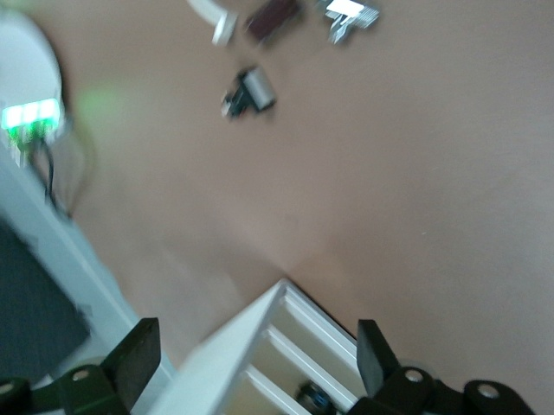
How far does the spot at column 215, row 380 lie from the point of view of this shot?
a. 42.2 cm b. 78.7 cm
a.
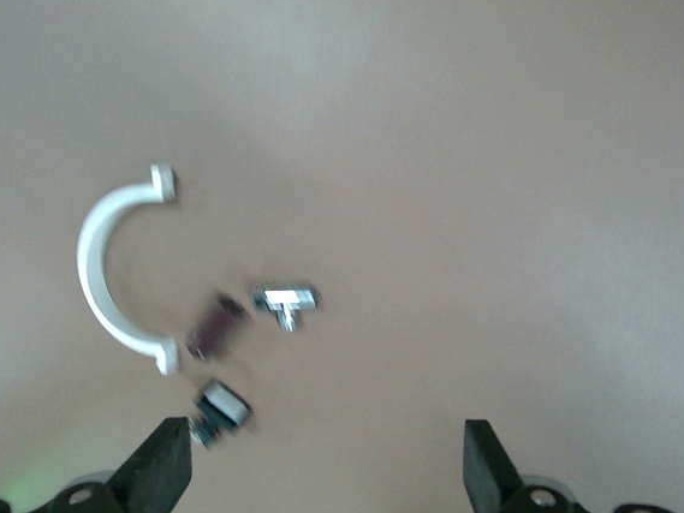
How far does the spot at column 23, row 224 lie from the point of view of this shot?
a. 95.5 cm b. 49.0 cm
b.
